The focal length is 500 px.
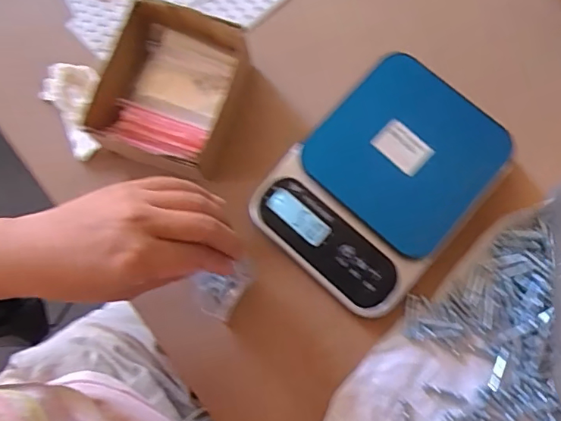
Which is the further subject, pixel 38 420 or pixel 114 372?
pixel 114 372

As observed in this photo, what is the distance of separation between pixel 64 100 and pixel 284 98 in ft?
0.701

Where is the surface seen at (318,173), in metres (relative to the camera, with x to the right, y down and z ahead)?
(0.032, -0.031, 0.415)

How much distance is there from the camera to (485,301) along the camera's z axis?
408 millimetres

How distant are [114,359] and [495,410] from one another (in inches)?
13.06

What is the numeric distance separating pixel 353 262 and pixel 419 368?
3.97 inches

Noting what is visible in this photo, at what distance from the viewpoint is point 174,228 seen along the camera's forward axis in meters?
0.328

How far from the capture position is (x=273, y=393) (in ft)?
1.339

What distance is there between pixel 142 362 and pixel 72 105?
24.3 cm

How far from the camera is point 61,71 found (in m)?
0.472

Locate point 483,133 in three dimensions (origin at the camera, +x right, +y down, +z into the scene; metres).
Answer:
(0.171, -0.065, 0.412)

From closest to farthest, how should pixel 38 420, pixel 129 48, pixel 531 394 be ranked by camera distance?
pixel 38 420 < pixel 531 394 < pixel 129 48

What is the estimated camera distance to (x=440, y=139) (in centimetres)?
41.4

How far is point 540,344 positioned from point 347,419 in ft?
0.543

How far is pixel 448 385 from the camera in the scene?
1.305 feet

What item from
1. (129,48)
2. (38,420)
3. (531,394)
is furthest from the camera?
(129,48)

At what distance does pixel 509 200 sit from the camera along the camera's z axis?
16.47 inches

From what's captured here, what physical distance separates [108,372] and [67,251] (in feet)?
0.605

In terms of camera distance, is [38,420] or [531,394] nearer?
[38,420]

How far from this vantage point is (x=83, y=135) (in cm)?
46.2

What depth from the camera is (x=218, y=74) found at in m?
0.450

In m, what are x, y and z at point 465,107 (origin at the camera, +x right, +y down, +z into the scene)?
(0.157, -0.088, 0.415)
